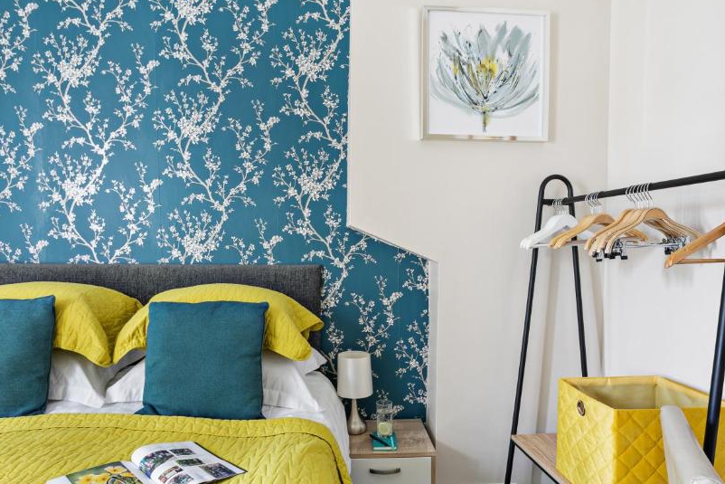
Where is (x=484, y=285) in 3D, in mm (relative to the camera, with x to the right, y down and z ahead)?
(551, 198, 2441)

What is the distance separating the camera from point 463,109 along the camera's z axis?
7.91 ft

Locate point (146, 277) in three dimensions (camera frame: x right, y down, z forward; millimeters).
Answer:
(-1000, 164, 2436)

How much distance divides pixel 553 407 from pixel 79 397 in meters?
2.03

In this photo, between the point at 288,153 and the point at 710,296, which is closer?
the point at 710,296

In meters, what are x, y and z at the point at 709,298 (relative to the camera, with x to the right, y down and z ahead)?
(1.17, 0.19, 1.84)

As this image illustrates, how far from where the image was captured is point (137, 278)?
2434mm

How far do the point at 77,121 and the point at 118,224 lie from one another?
51 cm

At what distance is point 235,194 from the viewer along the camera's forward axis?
8.22ft

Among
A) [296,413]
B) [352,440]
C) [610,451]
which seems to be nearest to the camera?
[610,451]

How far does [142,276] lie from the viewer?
2.44 meters

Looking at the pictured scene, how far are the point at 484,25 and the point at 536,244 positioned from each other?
103cm

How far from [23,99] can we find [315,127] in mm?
1362

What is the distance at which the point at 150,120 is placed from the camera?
248 cm

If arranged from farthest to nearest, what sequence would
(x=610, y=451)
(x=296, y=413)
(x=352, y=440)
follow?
(x=352, y=440) > (x=296, y=413) > (x=610, y=451)

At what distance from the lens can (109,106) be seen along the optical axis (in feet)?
8.09

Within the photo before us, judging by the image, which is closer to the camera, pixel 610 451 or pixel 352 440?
pixel 610 451

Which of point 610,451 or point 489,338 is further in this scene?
point 489,338

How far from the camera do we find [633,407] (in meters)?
2.02

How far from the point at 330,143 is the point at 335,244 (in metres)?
0.48

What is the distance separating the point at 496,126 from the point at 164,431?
1838 millimetres

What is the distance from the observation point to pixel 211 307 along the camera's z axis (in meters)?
1.99

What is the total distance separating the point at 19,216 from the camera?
2.46 metres
